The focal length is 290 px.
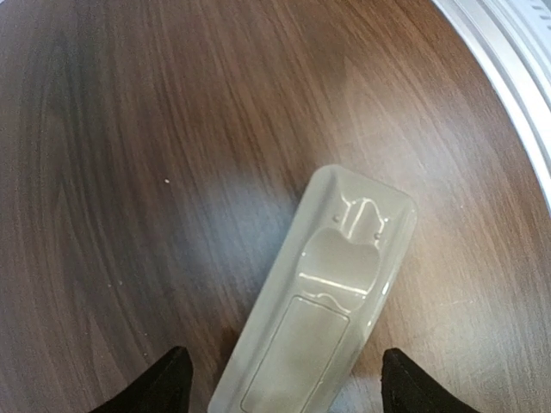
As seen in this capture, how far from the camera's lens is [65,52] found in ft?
0.54

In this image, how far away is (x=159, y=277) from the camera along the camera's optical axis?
5.28 inches

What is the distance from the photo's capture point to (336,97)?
138mm

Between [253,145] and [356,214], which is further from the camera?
[253,145]

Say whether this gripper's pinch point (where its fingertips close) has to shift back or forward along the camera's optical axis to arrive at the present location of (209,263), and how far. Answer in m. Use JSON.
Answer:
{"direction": "forward", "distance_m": 0.040}

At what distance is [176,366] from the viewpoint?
0.08 metres

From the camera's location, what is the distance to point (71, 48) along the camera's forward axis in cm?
16.4

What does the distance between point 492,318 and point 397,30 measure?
171mm

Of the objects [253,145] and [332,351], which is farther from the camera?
[253,145]

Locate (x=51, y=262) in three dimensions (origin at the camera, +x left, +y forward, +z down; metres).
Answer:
(0.147, 0.141, 0.030)

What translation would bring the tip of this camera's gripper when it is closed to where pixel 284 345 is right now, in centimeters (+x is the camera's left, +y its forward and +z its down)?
(0.0, 1.1, -0.3)

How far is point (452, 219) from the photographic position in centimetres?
12.5

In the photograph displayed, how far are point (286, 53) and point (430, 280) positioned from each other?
140 millimetres

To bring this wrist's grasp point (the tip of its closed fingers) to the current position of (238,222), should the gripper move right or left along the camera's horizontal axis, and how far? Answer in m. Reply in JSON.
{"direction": "left", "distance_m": 0.022}

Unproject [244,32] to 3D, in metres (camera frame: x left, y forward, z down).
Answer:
(0.023, 0.148, -0.108)

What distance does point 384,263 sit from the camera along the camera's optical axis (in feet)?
0.35

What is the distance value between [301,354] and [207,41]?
173 mm

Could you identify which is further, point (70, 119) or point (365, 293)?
point (70, 119)

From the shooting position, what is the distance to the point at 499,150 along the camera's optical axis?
0.417 ft

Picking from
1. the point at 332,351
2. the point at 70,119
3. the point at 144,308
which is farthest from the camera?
the point at 70,119

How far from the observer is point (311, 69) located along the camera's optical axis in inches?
5.56

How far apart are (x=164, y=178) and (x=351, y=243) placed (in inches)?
3.83

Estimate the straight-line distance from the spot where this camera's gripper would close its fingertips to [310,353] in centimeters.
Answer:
1.3

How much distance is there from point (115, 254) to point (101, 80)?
11.7 cm

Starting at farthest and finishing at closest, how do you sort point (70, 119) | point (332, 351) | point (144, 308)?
1. point (70, 119)
2. point (144, 308)
3. point (332, 351)

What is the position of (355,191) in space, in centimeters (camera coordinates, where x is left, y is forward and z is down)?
(-2.9, 11.2, -0.9)

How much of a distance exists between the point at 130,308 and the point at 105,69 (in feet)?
0.51
